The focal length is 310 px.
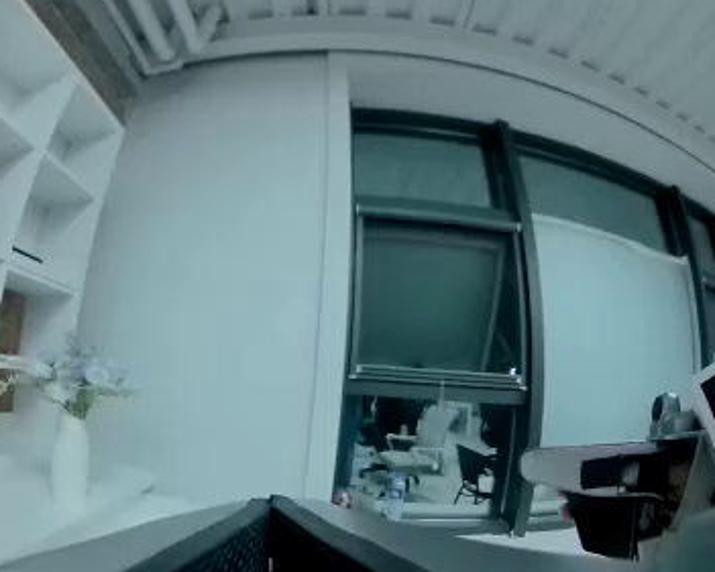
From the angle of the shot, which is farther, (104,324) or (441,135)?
(441,135)

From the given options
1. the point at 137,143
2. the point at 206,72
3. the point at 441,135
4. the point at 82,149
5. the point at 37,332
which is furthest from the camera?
the point at 441,135

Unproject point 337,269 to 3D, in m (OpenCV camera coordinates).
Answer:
(-0.072, -0.060, 1.147)

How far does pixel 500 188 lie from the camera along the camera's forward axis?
1958 millimetres

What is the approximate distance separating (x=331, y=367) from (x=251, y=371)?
28.0 cm

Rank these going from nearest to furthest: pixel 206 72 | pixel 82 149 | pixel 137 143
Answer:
pixel 82 149, pixel 137 143, pixel 206 72

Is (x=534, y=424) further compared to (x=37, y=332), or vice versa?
(x=534, y=424)

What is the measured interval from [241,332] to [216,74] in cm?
146.2

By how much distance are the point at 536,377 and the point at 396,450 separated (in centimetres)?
75.3

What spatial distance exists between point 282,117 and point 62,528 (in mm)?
1657

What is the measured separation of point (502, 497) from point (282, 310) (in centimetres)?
141.7

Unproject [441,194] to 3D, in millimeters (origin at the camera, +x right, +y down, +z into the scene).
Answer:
(491, -530, 1868)

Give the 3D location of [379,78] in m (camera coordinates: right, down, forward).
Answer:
(0.184, -1.176, 1.700)

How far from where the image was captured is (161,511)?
0.513 metres

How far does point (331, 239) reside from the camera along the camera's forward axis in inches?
46.63

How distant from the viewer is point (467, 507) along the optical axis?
4.447 feet

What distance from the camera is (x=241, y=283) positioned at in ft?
3.588

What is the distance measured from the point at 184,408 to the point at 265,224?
2.547 ft

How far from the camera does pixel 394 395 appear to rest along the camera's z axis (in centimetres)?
129.9

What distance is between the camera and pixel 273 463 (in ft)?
2.980

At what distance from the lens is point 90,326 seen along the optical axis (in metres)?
0.940

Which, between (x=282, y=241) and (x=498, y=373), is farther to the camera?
(x=498, y=373)

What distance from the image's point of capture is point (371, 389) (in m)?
1.279
